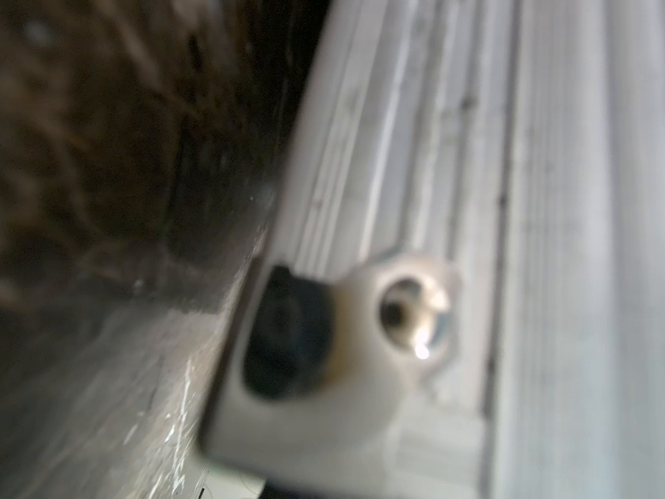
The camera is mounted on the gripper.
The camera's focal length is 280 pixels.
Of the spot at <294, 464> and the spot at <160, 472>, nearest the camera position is the spot at <294, 464>.
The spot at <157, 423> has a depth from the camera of 8.1 centimetres.
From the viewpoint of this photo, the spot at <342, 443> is 5.1 centimetres away.
